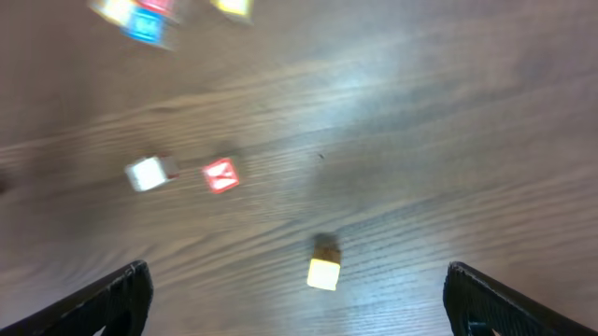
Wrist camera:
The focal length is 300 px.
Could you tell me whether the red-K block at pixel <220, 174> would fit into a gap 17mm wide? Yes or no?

No.

